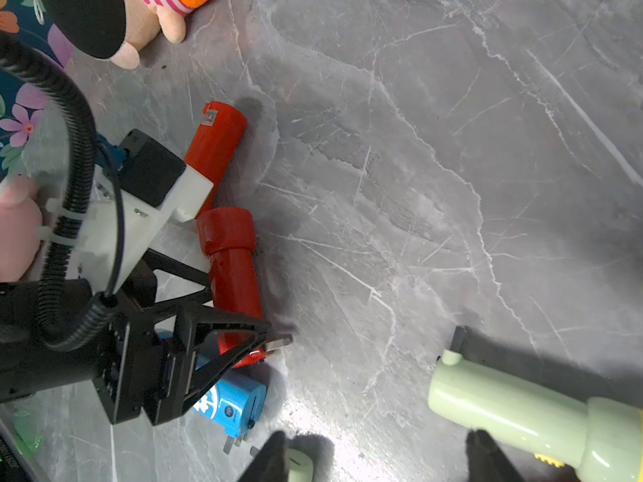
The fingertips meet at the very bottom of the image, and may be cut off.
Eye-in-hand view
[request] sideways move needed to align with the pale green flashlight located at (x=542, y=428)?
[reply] Right: 9.6 centimeters
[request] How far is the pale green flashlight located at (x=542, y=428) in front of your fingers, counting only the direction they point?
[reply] 7.5 centimeters
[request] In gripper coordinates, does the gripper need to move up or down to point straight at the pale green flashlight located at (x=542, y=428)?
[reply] Down
